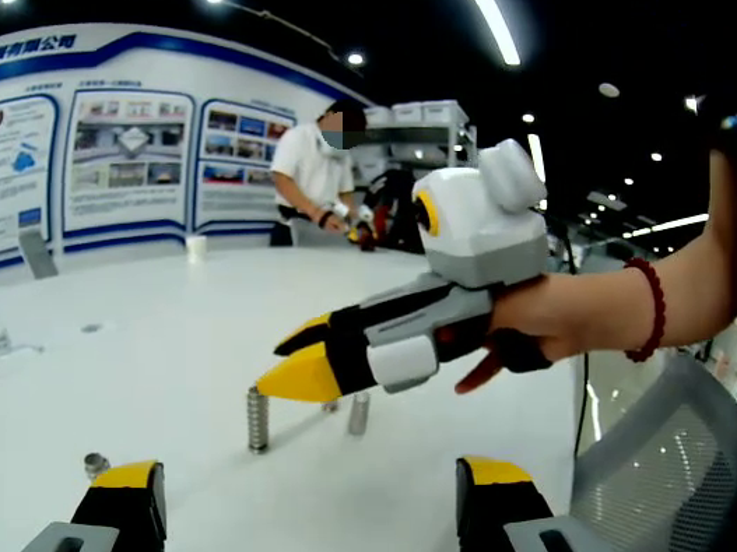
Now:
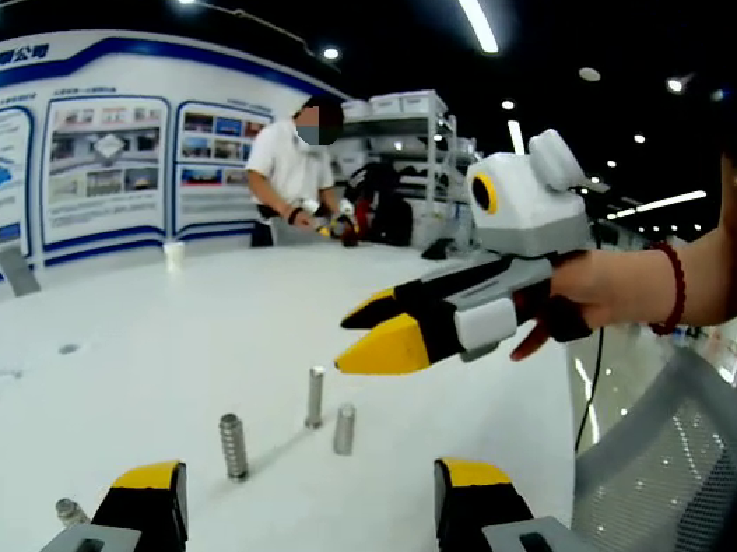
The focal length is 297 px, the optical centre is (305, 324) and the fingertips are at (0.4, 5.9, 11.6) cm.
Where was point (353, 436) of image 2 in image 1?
[367, 420]
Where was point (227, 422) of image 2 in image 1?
[254, 393]
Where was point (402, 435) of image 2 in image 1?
[413, 423]
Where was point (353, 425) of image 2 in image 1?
[367, 410]
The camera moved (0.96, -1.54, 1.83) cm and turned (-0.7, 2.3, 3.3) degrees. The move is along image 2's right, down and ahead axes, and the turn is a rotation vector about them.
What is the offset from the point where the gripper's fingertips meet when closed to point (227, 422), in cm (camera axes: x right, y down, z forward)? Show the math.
Match in image 1: (254, 393)
Lens distortion: too large to triangulate
Depth: about 17.6 cm
Right of the camera: about -4.9 cm
Down from the camera: about 6.2 cm
From the fingertips = (right, down, depth) - fingertips = (-4.9, 6.2, 17.6) - (0.4, 5.9, 11.6) = (-5.3, 0.3, 6.0) cm
Between the fingers? no
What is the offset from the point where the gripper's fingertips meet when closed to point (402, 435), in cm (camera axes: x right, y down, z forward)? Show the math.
Match in image 1: (413, 423)
Lens distortion: too large to triangulate
Depth: about 24.6 cm
Right of the camera: about 8.8 cm
Down from the camera: about 10.0 cm
From the fingertips = (right, down, depth) - fingertips = (8.8, 10.0, 24.6) - (0.4, 5.9, 11.6) = (8.4, 4.1, 13.0) cm
Between the fingers? no
